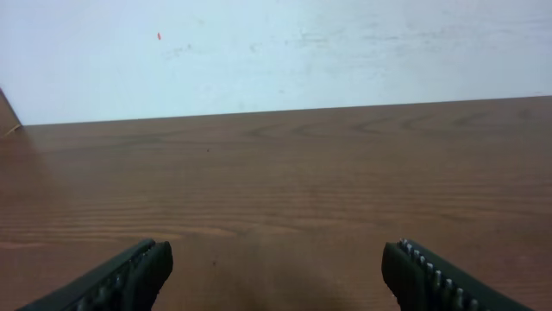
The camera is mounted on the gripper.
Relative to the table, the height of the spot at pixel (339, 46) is 0.129 m.
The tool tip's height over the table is 0.164 m.
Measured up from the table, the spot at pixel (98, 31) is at 0.182 m.
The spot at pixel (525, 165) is 0.000 m above the table.
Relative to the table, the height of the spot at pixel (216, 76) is 0.085 m.
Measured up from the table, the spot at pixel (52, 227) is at 0.000 m.
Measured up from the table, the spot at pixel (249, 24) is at 0.176 m.
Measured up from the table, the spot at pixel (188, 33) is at 0.168 m.
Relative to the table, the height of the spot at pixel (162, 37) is 0.163 m.
